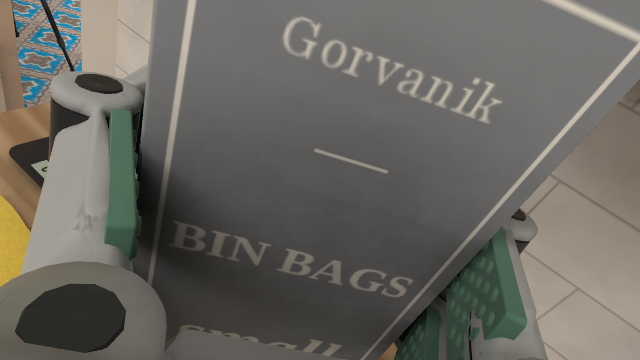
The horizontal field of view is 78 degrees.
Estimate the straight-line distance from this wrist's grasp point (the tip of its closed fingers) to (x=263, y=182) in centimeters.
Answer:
5.9

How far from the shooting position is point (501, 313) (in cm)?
6.3

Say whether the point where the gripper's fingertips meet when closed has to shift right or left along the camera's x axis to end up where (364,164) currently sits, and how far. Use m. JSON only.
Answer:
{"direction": "right", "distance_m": 0.016}

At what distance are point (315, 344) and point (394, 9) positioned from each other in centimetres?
8.6

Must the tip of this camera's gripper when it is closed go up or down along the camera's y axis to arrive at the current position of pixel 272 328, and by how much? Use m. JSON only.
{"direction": "down", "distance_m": 0.039}

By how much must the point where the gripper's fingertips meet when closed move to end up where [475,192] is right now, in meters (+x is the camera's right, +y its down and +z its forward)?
(0.037, 0.004, -0.058)

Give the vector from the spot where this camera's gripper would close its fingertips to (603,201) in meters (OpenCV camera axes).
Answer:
(0.322, 0.025, 0.306)

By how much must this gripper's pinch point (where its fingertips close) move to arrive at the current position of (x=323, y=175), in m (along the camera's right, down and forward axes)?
(0.009, 0.001, -0.060)

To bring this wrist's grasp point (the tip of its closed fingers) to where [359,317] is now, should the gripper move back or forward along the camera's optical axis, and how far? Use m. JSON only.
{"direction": "back", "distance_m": 0.032}

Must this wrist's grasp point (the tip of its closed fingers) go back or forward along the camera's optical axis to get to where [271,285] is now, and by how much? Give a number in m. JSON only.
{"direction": "back", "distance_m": 0.040}

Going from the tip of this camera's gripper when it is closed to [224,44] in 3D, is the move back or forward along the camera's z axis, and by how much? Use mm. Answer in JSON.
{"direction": "back", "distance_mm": 74}

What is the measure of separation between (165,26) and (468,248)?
0.068 m

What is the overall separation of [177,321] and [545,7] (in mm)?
99

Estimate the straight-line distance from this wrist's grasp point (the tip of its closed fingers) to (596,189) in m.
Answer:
0.438

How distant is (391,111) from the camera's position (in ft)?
0.200

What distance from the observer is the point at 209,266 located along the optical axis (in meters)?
0.085

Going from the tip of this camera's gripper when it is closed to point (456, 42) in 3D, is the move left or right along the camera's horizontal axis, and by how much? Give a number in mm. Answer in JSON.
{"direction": "right", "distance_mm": 28}

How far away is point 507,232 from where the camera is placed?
0.088 meters

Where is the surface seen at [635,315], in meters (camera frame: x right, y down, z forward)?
(0.369, 0.158, 0.460)

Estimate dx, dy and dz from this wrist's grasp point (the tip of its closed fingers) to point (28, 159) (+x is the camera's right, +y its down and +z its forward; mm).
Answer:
(-463, -32, 508)
